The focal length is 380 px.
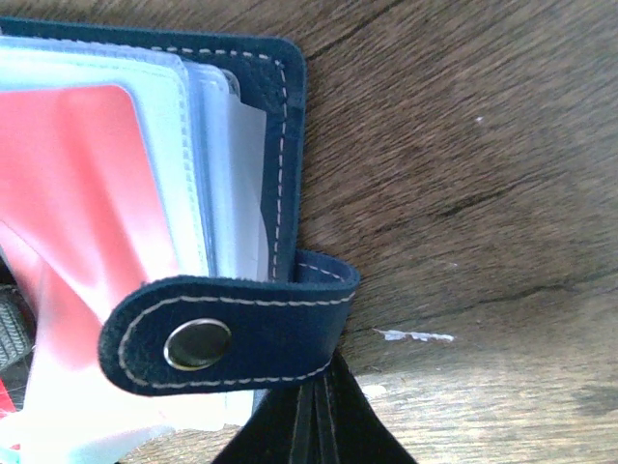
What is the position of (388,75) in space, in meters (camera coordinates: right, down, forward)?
(0.013, -0.026, 0.061)

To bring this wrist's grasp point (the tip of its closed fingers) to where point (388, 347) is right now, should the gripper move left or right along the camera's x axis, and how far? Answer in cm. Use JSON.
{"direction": "right", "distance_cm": 1.8}

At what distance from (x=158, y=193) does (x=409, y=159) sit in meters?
0.047

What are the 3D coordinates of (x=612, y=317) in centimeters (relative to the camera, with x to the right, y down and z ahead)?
(5.9, 1.7, 7.2)

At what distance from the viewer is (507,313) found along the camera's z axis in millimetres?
77

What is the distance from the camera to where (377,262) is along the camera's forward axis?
79 millimetres

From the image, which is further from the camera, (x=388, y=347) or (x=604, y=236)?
(x=388, y=347)

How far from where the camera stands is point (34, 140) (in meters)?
0.070

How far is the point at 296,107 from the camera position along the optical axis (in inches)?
2.57

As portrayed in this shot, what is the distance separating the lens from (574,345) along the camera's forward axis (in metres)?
0.077

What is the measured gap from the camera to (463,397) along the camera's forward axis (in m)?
0.091

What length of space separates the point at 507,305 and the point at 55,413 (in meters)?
0.115

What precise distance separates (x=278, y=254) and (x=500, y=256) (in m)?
0.043

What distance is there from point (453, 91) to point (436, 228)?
0.025 metres

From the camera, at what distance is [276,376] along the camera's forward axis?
65mm

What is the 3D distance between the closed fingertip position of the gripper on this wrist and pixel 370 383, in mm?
15

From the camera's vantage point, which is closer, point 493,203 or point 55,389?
point 493,203

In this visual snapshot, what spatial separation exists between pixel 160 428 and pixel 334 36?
0.109 meters

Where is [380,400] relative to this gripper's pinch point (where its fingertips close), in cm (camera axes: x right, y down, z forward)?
(1.8, 1.0, 0.3)

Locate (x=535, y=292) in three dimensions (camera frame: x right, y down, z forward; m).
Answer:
(0.045, 0.012, 0.074)

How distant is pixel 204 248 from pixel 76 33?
4.4cm

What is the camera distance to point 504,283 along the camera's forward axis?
0.244ft

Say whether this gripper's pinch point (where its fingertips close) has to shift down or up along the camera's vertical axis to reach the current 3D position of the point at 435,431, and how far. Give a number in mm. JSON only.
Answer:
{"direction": "down", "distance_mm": 19}

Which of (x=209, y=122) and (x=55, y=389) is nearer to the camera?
(x=209, y=122)

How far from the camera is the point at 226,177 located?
69mm
